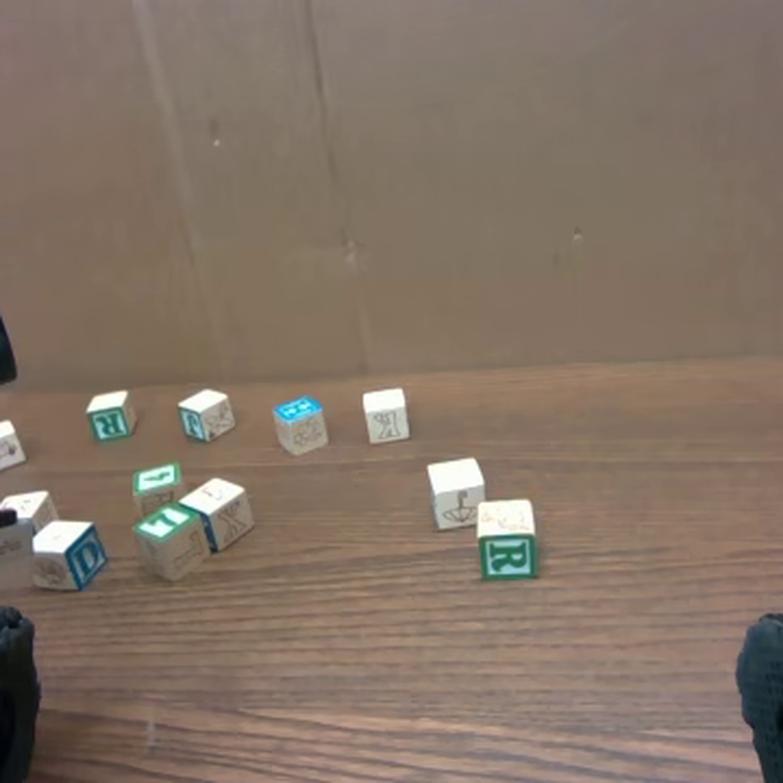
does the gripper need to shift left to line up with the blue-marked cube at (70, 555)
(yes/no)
Yes.
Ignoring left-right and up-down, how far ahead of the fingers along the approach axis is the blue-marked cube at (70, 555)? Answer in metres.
The axial distance from the jaws to the blue-marked cube at (70, 555) is 0.261 metres.
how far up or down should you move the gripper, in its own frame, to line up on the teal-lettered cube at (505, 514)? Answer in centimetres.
For the arm to point straight at the teal-lettered cube at (505, 514), its up/down shift in gripper coordinates is 14.9 centimetres down.
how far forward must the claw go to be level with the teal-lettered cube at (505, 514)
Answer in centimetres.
The along-axis distance from the fingertips to the teal-lettered cube at (505, 514) works out to 24.7 centimetres.
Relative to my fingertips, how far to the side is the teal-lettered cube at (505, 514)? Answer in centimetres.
The off-center distance of the teal-lettered cube at (505, 514) from the gripper centerline is 5.3 centimetres right.
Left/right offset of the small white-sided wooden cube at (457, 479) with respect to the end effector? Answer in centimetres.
The lateral offset of the small white-sided wooden cube at (457, 479) from the gripper fingertips is 3.0 centimetres right.
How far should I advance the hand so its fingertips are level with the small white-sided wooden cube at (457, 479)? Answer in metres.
Along the gripper's pointing direction, the small white-sided wooden cube at (457, 479) lies ahead of the fingertips by 0.287 metres.
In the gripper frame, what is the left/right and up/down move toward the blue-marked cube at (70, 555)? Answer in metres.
In the gripper frame, pointing the fingers straight at the blue-marked cube at (70, 555) calls for a shift of 0.198 metres left and 0.189 metres down.
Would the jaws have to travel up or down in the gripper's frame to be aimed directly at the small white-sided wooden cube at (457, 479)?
For pointing at the small white-sided wooden cube at (457, 479), the required vertical shift in the end effector's frame is down.
